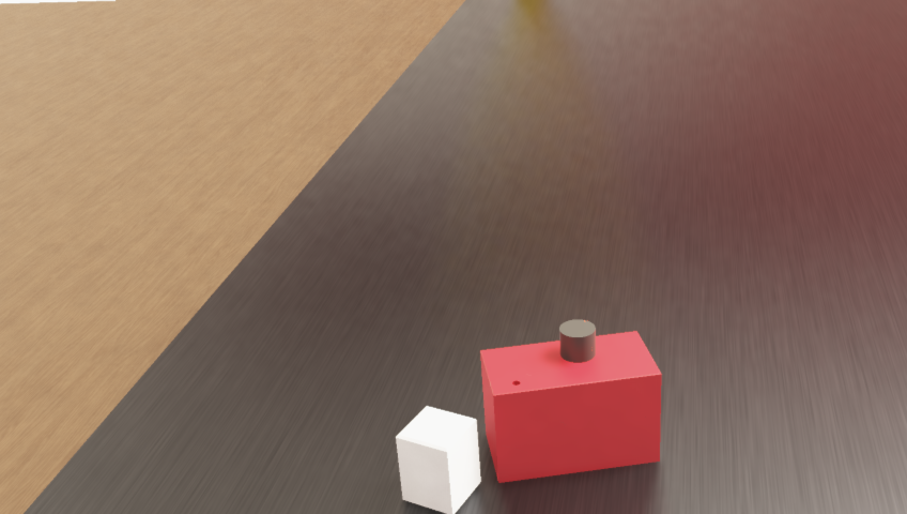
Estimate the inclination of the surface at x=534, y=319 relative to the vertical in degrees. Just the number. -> 90
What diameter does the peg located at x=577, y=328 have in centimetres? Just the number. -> 2.1
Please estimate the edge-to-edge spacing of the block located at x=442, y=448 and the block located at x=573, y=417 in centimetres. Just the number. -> 1.0
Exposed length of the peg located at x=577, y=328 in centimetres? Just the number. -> 1.7
